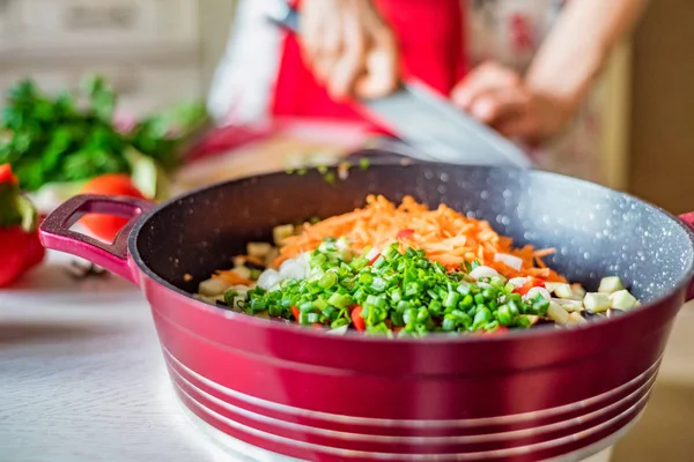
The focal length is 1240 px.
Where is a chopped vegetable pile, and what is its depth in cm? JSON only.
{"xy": [405, 277], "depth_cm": 55.5}
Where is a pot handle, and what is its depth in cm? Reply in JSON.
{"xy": [90, 245], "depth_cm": 57.4}
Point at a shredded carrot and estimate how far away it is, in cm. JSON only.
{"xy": [421, 235], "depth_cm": 63.2}
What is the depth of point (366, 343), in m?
0.470
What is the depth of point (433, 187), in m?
0.714
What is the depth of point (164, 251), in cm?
62.8
